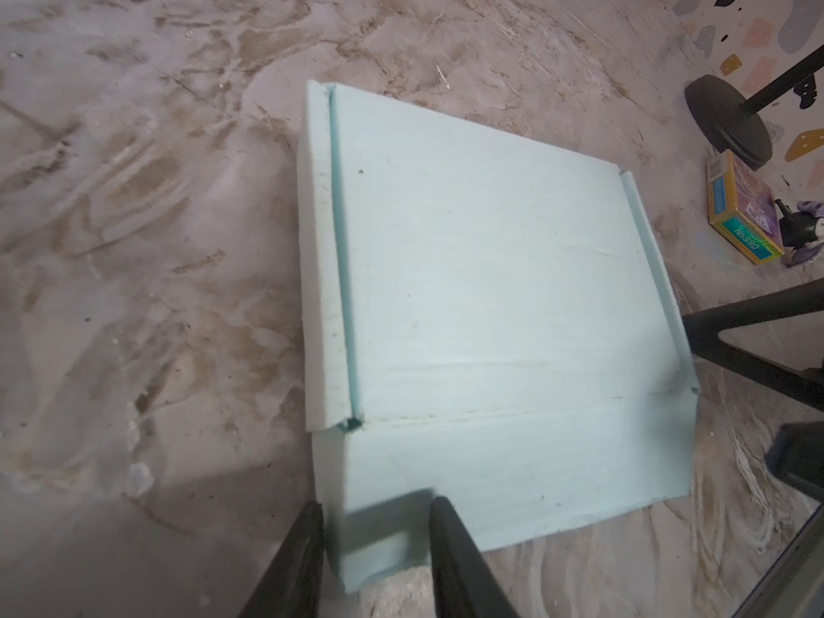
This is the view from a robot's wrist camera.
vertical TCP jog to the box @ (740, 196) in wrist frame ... Up: 4.7 cm
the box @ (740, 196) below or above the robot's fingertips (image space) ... Above
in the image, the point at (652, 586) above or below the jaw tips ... Below
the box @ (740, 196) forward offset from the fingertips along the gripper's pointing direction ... 24.5 cm
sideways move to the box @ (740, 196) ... Right: 31.4 cm
